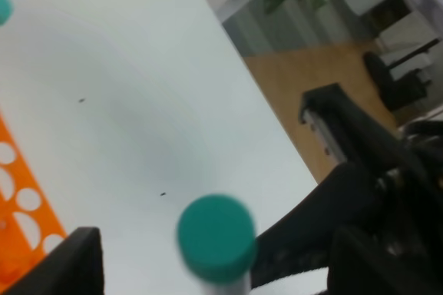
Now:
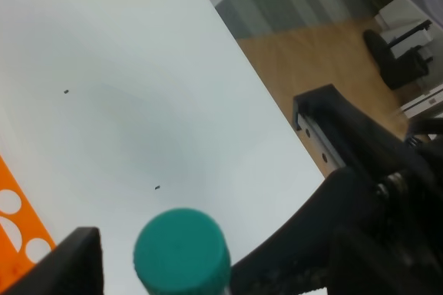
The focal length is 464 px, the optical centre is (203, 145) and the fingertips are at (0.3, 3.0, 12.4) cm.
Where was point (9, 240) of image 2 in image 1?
[25, 236]
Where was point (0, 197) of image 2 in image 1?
[21, 195]
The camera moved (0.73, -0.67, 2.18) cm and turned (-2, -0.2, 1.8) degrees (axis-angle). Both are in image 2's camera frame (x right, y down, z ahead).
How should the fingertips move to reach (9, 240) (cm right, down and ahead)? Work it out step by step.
Same point in image 1: (25, 236)
Lens distortion: small
Corrected for the turn = (25, 236) rotated by (2, 0.2, -1.8) degrees = (31, 225)
Parallax in x = 31 - 9 = 22 px
Pixels from centre = 31 - 203 = -172 px
Depth = (focal length · move right - pixels from centre · move ahead) / parallax = (464 · 0.73 - (-172) · 2.18) / 22 = (338.72 - (-374.96)) / 22 = 713.68 / 22 = 32.4 cm
Right of the camera ≈ -13.4 cm
Down from the camera ≈ 6.5 cm
From the fingertips = (right, down, depth) - fingertips = (-13.4, 6.5, 32.4) - (0.3, 3.0, 12.4) = (-13.7, 3.5, 20.0) cm
If I closed now, would that point be between the fingertips? no
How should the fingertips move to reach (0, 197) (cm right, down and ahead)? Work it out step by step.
Same point in image 1: (21, 195)
Lens distortion: small
Corrected for the turn = (21, 195) rotated by (2, 0.2, -1.8) degrees = (25, 184)
Parallax in x = 25 - 0 = 25 px
Pixels from centre = 25 - 203 = -178 px
Depth = (focal length · move right - pixels from centre · move ahead) / parallax = (464 · 0.73 - (-178) · 2.18) / 25 = (338.72 - (-388.04)) / 25 = 726.76 / 25 = 29.1 cm
Right of the camera = (x - centre x) · depth / focal length = (0 - 203) · 29.1 / 464 = -12.7 cm
Down from the camera = (y - centre y) · depth / focal length = (197 - 145) · 29.1 / 464 = 3.3 cm
From the fingertips = (right, down, depth) - fingertips = (-12.7, 3.3, 29.1) - (0.3, 3.0, 12.4) = (-13.0, 0.3, 16.7) cm
If I closed now, would that point be between the fingertips? no
